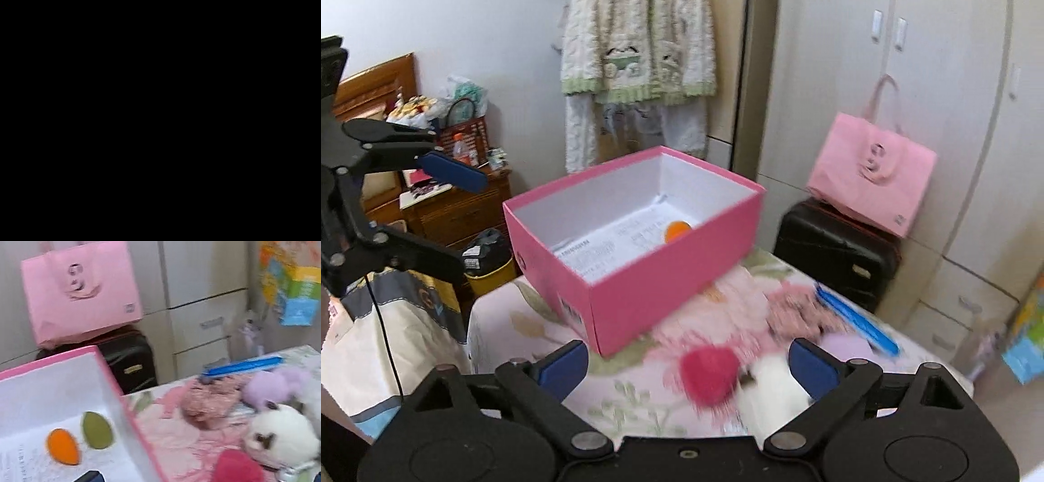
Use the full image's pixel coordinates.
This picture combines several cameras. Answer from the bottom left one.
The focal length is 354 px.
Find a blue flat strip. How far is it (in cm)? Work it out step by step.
Location: (242, 366)
Opposite edges: (202, 374), (283, 359)
Apparent span = √((283 - 202)² + (374 - 359)²) = 82 px
True span ≈ 12.2 cm
Depth = focal length · true span / apparent span = 354 · 12.2 / 82 = 52.7 cm
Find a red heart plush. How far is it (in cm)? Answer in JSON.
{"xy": [238, 474], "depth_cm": 36.7}
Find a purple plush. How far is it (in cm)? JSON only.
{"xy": [272, 387], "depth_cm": 46.1}
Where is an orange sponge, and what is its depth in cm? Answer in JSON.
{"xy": [63, 447], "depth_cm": 42.2}
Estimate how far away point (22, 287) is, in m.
0.915
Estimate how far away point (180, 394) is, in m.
0.551
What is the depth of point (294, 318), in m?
0.989
